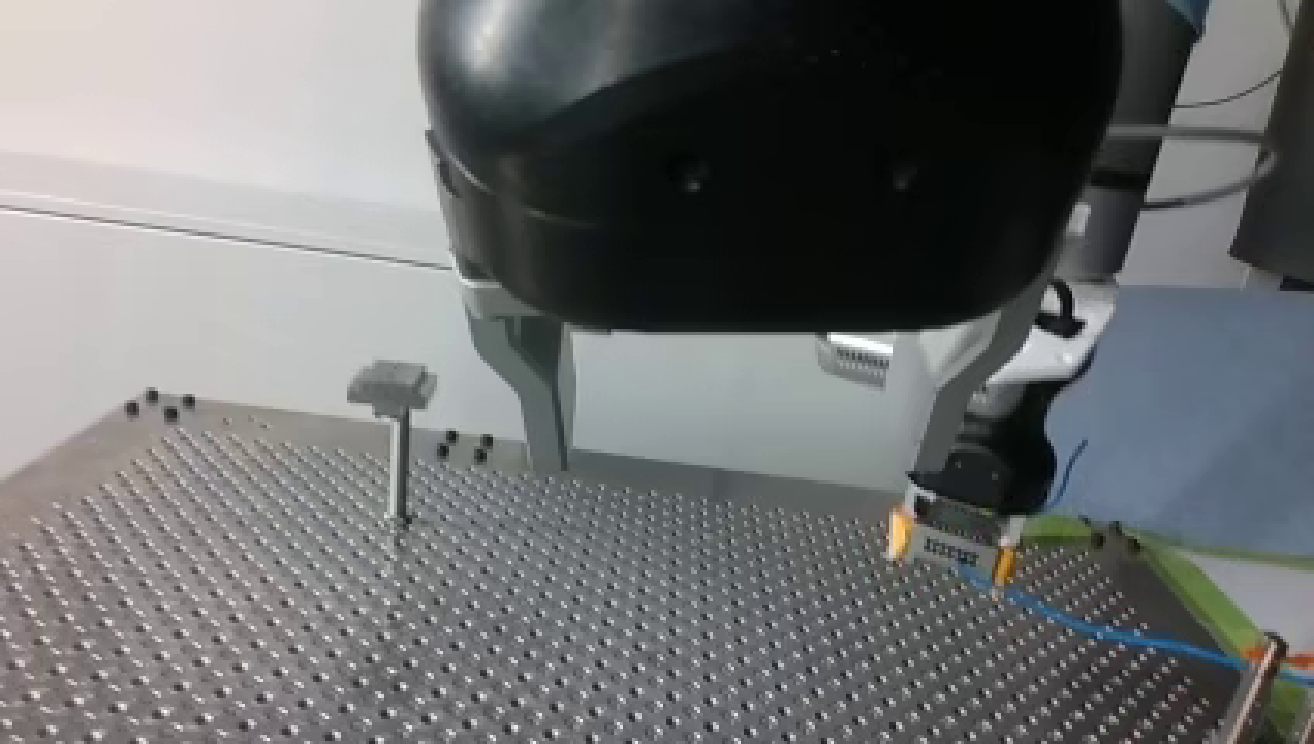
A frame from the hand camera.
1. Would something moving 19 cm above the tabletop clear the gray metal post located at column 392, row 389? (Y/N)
Y
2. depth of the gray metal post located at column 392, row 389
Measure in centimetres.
56 cm
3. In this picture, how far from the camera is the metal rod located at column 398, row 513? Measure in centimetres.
63 cm
